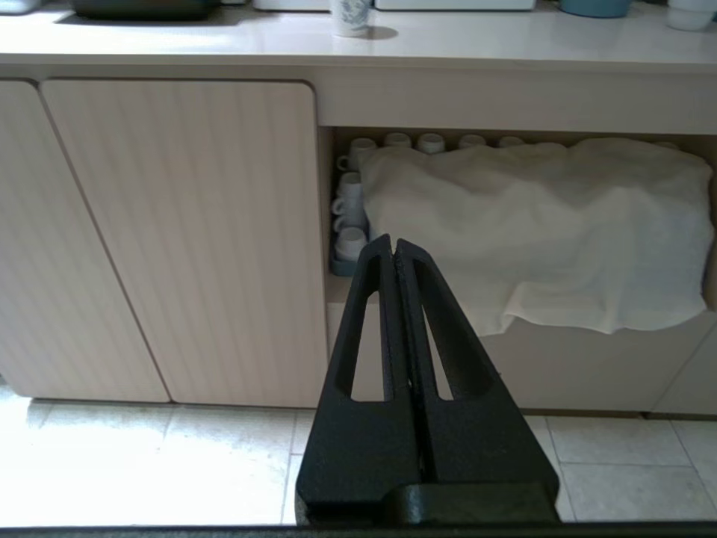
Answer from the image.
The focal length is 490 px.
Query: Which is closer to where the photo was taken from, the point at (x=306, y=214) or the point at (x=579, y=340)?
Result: That's the point at (x=306, y=214).
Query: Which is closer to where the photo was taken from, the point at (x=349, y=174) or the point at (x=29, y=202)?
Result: That's the point at (x=29, y=202).
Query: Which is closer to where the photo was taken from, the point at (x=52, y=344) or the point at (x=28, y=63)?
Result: That's the point at (x=28, y=63).
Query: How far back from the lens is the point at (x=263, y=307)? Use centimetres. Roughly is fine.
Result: 98 centimeters.
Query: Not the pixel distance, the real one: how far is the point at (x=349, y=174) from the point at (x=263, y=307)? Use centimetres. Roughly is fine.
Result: They're about 33 centimeters apart.
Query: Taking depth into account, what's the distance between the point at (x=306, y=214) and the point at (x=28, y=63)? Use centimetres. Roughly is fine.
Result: approx 46 centimeters
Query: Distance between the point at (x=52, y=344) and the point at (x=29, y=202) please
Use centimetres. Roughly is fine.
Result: About 40 centimeters, straight-line.
